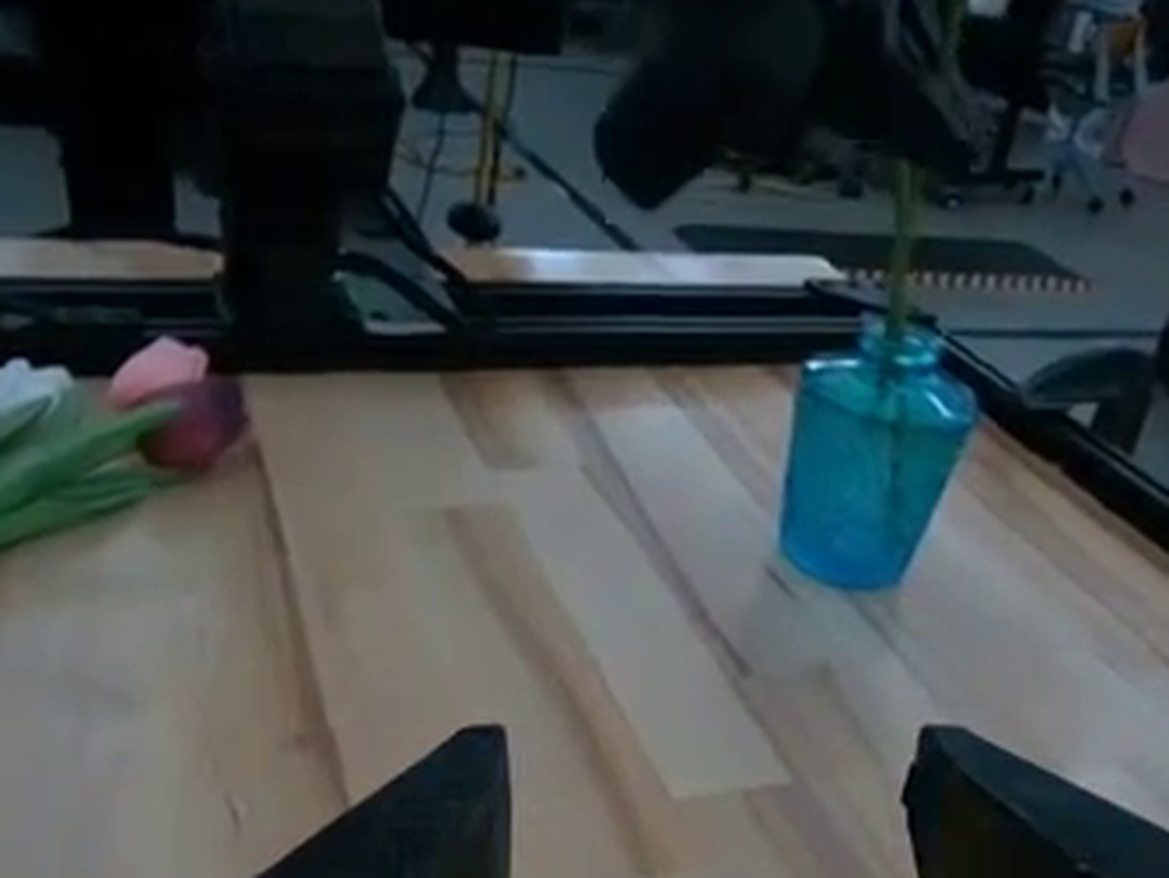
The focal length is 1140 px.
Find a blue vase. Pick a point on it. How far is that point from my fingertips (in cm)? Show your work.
Where the fingertips would meet: pixel (726, 774), depth: about 10.9 cm
Blue vase: pixel (873, 470), depth: about 43.0 cm
Ahead = object depth - fingertip depth = 43.0 - 10.9 = 32.1 cm
Right of the fingertips: about 8.7 cm
Down from the fingertips: about -6.0 cm
Total distance = sqrt(ahead^2 + right^2 + down^2) = sqrt(32.1^2 + 8.7^2 + (-6.0)^2) = 33.8 cm
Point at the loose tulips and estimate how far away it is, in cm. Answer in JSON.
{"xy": [12, 452], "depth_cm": 40.7}
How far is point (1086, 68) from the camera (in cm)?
478.1
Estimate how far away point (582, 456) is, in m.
0.515
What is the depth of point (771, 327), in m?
0.644
